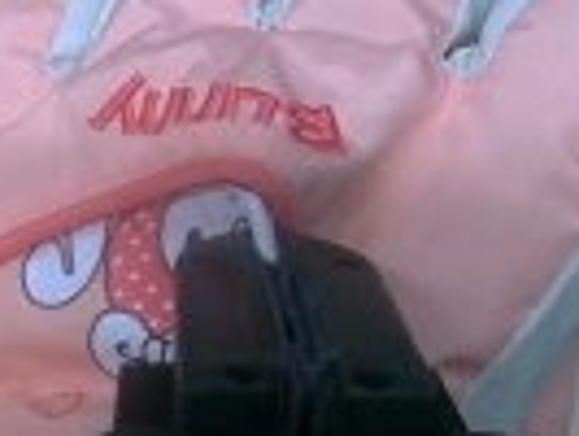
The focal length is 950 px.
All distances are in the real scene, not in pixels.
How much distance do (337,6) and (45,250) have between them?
2.24 inches

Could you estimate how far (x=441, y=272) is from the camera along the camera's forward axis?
12.8 centimetres

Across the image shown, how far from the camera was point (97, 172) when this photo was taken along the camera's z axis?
139mm

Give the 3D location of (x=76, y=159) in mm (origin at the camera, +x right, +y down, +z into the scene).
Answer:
(-33, -9, 141)

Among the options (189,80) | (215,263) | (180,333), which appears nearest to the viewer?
(180,333)

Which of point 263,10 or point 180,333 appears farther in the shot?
point 263,10

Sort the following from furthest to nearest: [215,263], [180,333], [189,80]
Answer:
[189,80], [215,263], [180,333]

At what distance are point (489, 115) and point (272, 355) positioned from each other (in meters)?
0.061

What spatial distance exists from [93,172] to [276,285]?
0.046 meters

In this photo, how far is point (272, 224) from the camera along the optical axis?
130 millimetres

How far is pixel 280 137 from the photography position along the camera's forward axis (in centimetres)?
13.3

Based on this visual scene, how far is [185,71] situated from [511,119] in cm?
4.7

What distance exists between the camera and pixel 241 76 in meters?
0.139

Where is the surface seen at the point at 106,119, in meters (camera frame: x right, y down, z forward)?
(-0.028, -0.015, 0.141)

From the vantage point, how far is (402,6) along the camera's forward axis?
143mm

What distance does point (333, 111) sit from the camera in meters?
0.134

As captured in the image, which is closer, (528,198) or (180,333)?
(180,333)

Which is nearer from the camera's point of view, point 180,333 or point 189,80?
point 180,333

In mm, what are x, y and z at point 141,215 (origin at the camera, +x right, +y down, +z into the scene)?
(-21, 0, 134)

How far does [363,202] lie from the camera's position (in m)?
0.136

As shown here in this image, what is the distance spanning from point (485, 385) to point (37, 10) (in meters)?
0.094

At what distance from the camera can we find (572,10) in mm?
137

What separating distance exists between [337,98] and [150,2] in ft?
0.127
